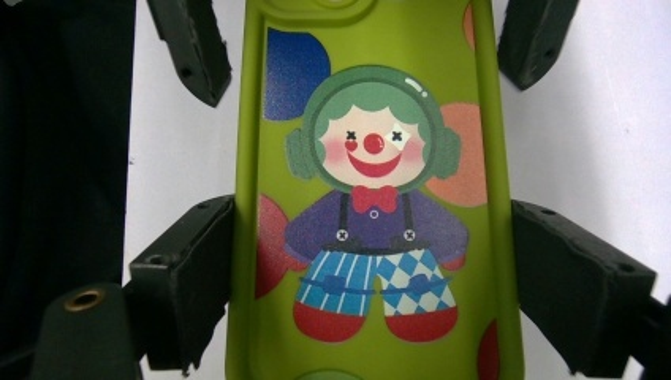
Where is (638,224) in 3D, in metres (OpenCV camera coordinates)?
(0.148, 0.017, 0.167)

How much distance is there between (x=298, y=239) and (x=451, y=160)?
4.2 centimetres

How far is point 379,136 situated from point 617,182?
156 mm

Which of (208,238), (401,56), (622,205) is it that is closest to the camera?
(208,238)

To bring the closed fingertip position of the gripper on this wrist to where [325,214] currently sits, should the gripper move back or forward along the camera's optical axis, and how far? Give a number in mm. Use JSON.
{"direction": "back", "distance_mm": 29}

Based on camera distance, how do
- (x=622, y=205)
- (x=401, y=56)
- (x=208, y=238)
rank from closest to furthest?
(x=208, y=238) → (x=401, y=56) → (x=622, y=205)

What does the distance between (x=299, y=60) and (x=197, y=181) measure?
10.5 centimetres

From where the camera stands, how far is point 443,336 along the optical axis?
7.9 centimetres

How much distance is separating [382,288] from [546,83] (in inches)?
6.55

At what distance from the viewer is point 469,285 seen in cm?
8.0

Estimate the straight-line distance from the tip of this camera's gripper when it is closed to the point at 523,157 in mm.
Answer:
108

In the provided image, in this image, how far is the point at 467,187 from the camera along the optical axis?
8.4 centimetres

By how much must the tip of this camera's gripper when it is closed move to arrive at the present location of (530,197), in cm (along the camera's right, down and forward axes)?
(8.8, -0.3, 5.7)

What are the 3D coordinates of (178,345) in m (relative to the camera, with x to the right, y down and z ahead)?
(-0.028, 0.028, 0.061)

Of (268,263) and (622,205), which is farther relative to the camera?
(622,205)

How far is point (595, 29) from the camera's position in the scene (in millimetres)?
190

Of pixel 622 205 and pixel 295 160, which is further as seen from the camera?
pixel 622 205

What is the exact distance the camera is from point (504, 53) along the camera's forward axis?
11.3cm

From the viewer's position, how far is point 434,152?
3.36 inches

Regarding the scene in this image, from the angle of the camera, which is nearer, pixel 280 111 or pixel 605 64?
pixel 280 111

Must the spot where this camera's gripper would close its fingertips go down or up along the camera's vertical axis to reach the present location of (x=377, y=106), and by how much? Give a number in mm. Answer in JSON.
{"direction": "up", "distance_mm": 28}

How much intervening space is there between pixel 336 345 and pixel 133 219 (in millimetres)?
135

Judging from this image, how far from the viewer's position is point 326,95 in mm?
88

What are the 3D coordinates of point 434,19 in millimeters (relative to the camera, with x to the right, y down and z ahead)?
(26, -46, 92)

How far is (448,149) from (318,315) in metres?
0.051

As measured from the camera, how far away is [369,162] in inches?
3.35

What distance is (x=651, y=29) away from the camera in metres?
0.190
